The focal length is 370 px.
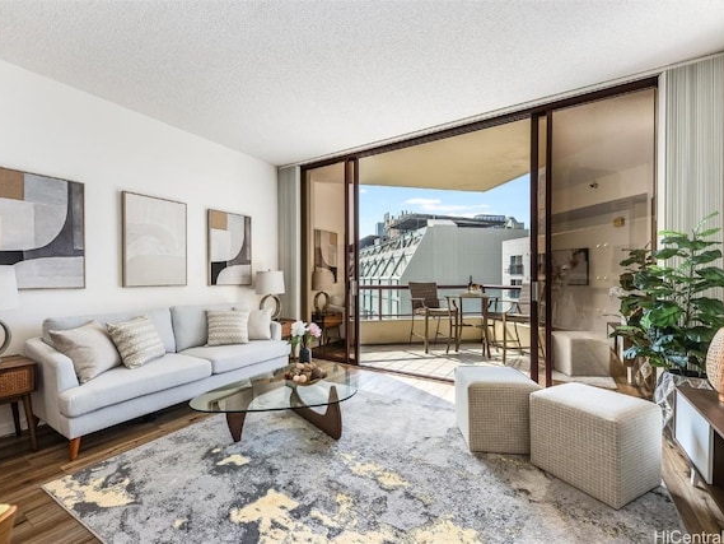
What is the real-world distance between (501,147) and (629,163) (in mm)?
1783

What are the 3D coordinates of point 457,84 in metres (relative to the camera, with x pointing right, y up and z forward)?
(0.77, 1.53, 3.02)

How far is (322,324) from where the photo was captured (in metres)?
5.07

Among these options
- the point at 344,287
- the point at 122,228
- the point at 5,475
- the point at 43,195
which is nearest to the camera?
the point at 5,475

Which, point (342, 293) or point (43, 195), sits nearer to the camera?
point (43, 195)

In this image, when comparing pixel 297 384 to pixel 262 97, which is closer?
pixel 297 384

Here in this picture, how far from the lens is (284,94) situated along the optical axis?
313 cm

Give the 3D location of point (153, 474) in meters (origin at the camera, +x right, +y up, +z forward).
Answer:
(-1.21, -1.17, 2.09)

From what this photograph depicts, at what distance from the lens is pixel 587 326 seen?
3395 millimetres

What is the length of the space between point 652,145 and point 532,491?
9.26ft

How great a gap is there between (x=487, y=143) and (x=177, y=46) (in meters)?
3.60

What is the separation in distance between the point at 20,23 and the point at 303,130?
225 cm

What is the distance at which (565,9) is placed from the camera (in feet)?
7.20

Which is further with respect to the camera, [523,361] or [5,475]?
[523,361]

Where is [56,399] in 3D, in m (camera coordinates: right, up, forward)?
(-1.94, -0.81, 2.28)

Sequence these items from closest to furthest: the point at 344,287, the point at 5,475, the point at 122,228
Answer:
the point at 5,475 → the point at 122,228 → the point at 344,287

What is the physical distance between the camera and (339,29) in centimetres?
233

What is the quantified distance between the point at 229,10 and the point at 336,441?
280cm

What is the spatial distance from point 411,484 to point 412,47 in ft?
8.99

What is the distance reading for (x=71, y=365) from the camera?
2.36 m

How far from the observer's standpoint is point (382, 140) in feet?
14.0

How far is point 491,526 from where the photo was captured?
1.71 metres

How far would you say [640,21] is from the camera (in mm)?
2305
